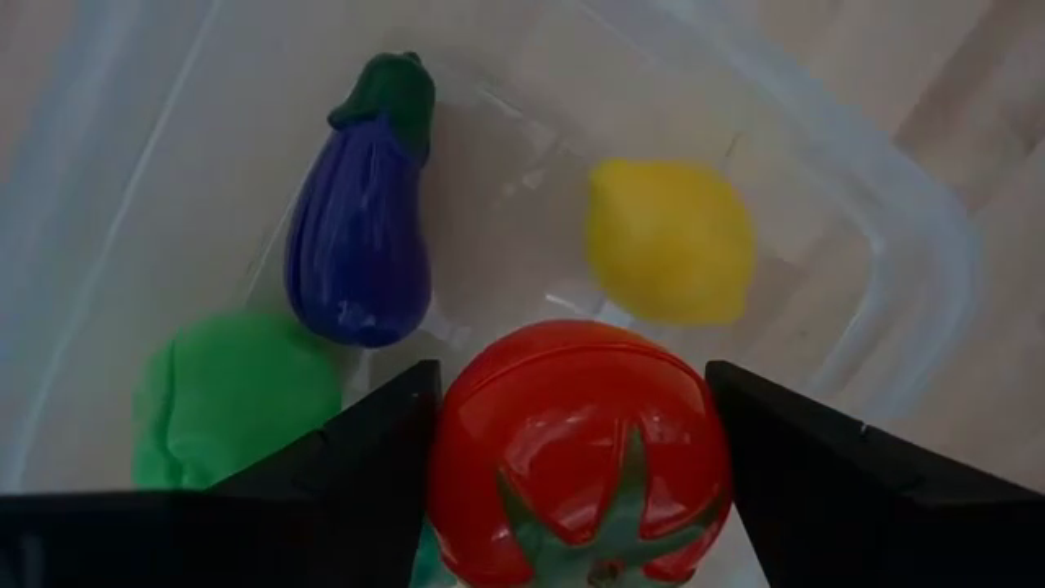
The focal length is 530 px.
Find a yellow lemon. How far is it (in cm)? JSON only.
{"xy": [670, 222], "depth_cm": 13.0}
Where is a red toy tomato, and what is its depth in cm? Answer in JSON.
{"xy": [582, 490], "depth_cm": 7.5}
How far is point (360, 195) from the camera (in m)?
0.12
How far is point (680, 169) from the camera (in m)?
0.13
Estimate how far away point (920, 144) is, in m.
0.18
